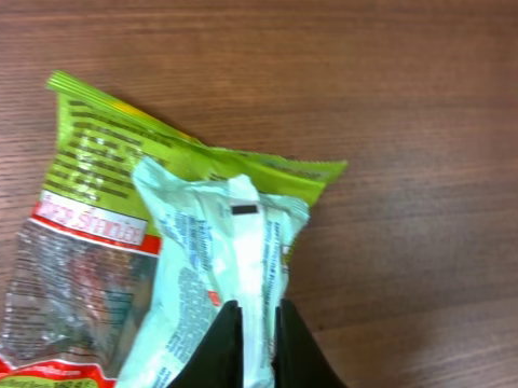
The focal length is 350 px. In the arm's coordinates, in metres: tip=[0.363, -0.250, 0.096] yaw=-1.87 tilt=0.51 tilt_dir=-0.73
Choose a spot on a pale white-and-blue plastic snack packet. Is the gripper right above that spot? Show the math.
Pale white-and-blue plastic snack packet: pixel (230, 226)
Spot straight below the gripper: (257, 319)
Gap right in the picture ~ -0.004 m
Gap up in the picture ~ 0.022 m
Picture right, in the arm's axes = (cos(yaw), sin(yaw)) = (cos(-1.87), sin(-1.87)) = (-0.295, -0.956)
Picture up, in the arm's axes = (-sin(yaw), cos(yaw)) = (0.956, -0.295)
Move = gap right * picture right + gap up * picture up = -0.004 * (-0.295, -0.956) + 0.022 * (0.956, -0.295) = (0.022, -0.003) m
Target = tip + move = (0.363, -0.250) + (0.022, -0.003) = (0.385, -0.253) m
Distance to move = sqrt(0.022**2 + (-0.003)**2) = 0.022 m
Lined up (within 0.02 m)? 0.022 >= 0.02, so no
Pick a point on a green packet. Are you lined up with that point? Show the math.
Green packet: pixel (79, 295)
Spot straight below the gripper: (257, 319)
Gap right in the picture ~ -0.064 m
Gap up in the picture ~ -0.011 m, after correcting for the viewing angle (in raw pixels, the point is above the landing spot)
Picture right, in the arm's axes = (cos(yaw), sin(yaw)) = (cos(-1.87), sin(-1.87)) = (-0.295, -0.956)
Picture up, in the arm's axes = (-sin(yaw), cos(yaw)) = (0.956, -0.295)
Move = gap right * picture right + gap up * picture up = -0.064 * (-0.295, -0.956) + (-0.011) * (0.956, -0.295) = (0.008, 0.064) m
Target = tip + move = (0.363, -0.250) + (0.008, 0.064) = (0.371, -0.186) m
Distance to move = sqrt(0.008**2 + 0.064**2) = 0.064 m
Lined up (within 0.02 m)? 0.064 >= 0.02, so no
